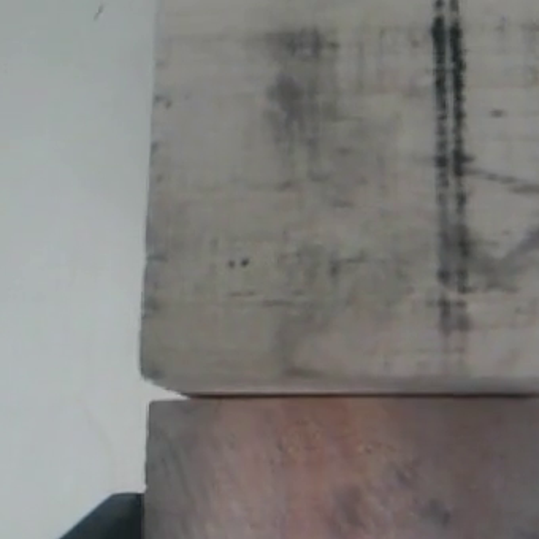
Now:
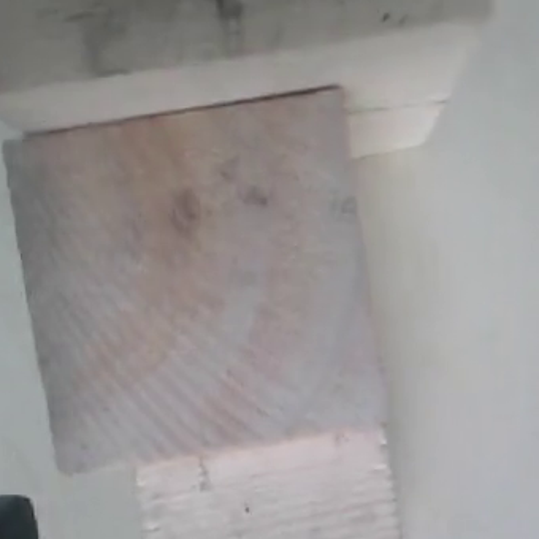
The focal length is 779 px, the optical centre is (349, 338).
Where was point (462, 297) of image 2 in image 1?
out of view
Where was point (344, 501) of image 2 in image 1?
out of view
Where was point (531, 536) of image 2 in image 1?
out of view
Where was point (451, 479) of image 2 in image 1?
out of view
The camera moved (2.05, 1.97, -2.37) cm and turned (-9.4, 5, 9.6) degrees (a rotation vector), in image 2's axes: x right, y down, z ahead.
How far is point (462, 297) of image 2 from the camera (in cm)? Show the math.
Match in image 1: out of view, so can't triangulate
Depth by eye ≈ 19.8 cm
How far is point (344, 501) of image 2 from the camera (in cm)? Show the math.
Match in image 1: out of view, so can't triangulate
Depth by eye ≈ 15.0 cm
